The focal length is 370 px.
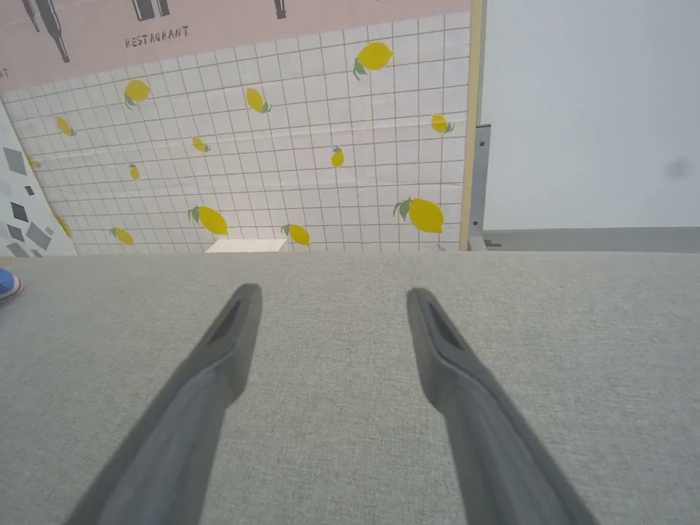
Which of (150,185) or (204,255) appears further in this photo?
(150,185)

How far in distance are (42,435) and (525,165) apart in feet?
3.49

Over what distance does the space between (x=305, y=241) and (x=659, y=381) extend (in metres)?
0.83

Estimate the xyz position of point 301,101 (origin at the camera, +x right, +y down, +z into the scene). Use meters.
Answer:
(-0.107, -0.363, 0.822)

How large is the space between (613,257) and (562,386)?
0.679ft

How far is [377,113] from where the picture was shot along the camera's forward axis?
2.645 feet

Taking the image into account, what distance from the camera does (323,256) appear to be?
43.3 cm

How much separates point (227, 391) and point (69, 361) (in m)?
0.30

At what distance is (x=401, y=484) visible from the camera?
194mm

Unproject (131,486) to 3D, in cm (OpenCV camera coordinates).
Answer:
(-3.4, 3.5, 5.5)

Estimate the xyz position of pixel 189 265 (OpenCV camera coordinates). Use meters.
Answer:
(-0.198, 0.004, 0.447)

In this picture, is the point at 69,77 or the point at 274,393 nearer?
the point at 274,393

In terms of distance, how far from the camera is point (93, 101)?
2.953 ft

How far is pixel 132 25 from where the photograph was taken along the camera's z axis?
792 mm

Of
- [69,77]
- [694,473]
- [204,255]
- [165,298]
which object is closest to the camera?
[694,473]

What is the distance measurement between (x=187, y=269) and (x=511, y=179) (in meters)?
0.87

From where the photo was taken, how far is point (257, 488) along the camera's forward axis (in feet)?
0.64

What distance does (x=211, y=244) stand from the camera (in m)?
1.03

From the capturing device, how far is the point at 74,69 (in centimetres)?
86.4

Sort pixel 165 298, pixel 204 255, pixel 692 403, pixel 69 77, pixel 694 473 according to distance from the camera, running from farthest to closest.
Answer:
pixel 69 77 → pixel 204 255 → pixel 165 298 → pixel 692 403 → pixel 694 473

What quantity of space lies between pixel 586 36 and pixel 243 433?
1.03m

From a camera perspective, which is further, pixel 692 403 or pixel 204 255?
pixel 204 255

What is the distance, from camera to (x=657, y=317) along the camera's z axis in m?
0.29
